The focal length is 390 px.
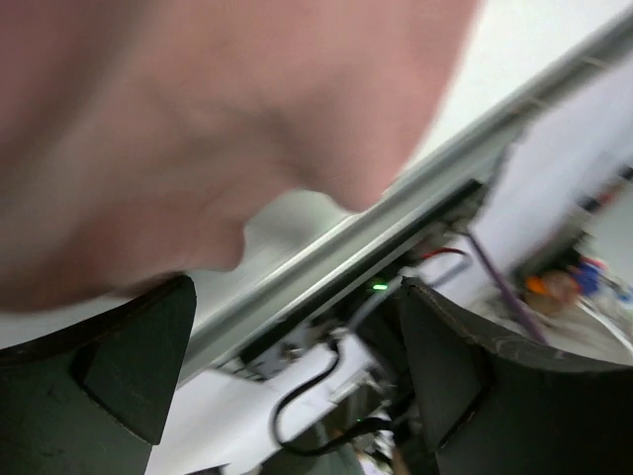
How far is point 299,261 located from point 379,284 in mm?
54

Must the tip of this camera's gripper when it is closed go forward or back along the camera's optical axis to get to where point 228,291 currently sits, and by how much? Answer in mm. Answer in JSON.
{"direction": "forward", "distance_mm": 26}

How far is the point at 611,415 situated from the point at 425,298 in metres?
0.069

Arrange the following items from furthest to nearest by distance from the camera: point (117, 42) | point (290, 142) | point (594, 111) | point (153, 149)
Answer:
point (594, 111) → point (290, 142) → point (153, 149) → point (117, 42)

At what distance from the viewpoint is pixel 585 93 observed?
0.264 meters

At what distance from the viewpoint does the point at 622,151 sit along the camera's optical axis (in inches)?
23.14

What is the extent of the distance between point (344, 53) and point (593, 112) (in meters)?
0.319

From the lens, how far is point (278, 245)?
171mm

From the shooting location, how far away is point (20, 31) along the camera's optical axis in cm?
6.1

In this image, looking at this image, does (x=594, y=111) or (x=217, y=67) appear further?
(x=594, y=111)

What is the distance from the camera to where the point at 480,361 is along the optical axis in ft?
0.252

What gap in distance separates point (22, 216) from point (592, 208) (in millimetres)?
946

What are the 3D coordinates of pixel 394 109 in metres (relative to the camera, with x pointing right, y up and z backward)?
(0.026, 0.041, -0.119)

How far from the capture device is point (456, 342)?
8.9cm

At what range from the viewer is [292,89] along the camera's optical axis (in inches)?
3.68

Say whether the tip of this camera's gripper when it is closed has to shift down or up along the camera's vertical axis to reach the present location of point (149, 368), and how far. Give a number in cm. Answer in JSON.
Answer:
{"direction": "down", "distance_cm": 1.9}

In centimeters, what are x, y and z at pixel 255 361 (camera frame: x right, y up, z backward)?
(-3.5, -7.8, -25.1)

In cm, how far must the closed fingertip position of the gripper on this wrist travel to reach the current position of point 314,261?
8.8

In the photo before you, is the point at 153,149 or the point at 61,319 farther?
the point at 61,319

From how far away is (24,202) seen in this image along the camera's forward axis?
84 mm

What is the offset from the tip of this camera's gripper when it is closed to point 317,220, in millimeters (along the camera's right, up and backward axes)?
(9, 26, -26)

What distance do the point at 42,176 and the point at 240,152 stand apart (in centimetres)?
4.8

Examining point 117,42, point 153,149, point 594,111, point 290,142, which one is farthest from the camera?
point 594,111

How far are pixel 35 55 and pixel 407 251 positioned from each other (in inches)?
8.93

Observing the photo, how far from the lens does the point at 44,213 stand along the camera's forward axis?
0.291 ft

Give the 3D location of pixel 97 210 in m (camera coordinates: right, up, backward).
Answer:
(-0.053, 0.008, -0.097)
